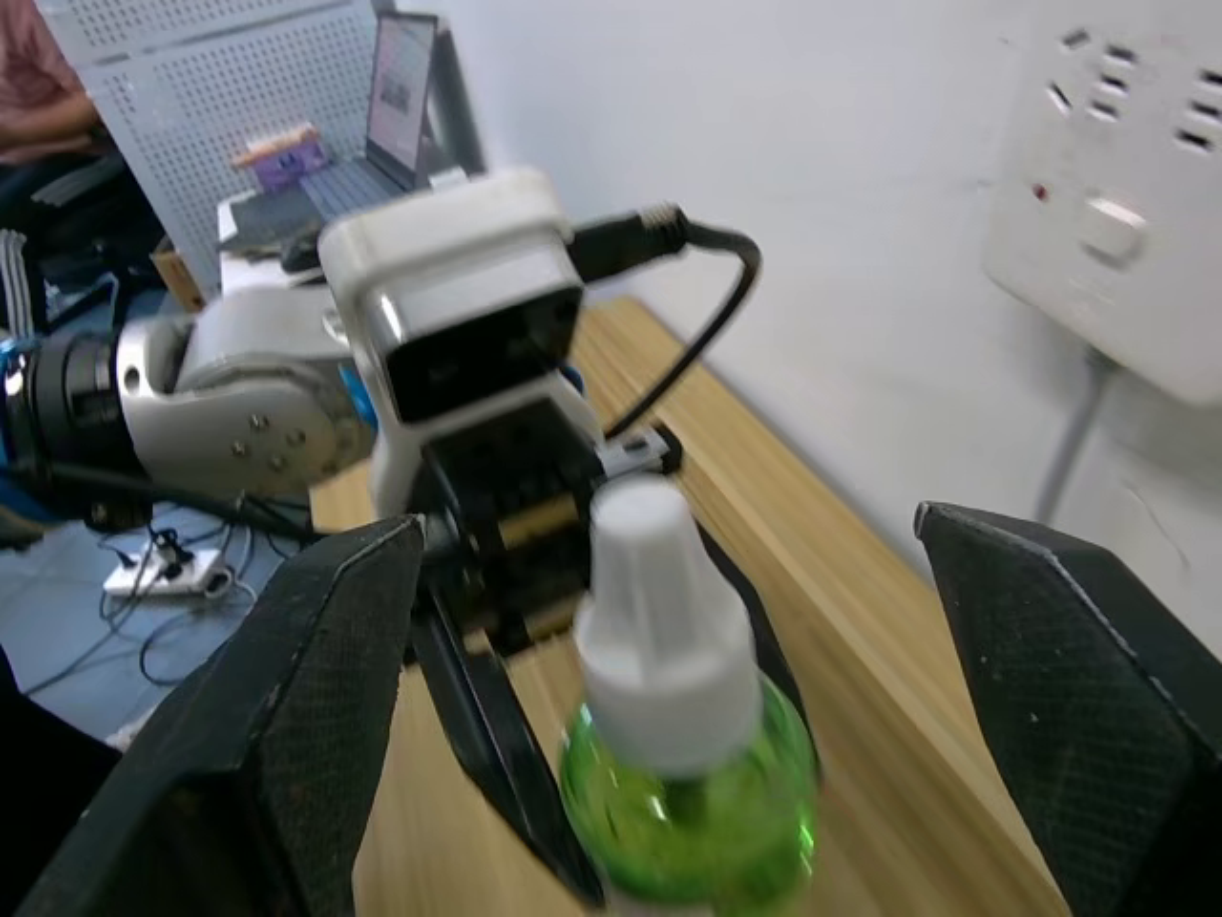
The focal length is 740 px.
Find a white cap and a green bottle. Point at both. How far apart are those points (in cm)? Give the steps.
White cap: at (663, 629), depth ≈ 10.3 cm
Green bottle: at (690, 759), depth ≈ 11.1 cm
Offset across the image ≈ 2.2 cm
Depth offset = 11.1 − 10.3 = 0.8 cm
Total distance = √(offset across the image² + depth offset²) = √(2.2² + 0.8²) = 2.3 cm
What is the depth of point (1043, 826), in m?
0.07
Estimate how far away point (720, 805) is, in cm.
11.5
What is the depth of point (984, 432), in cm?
30.9
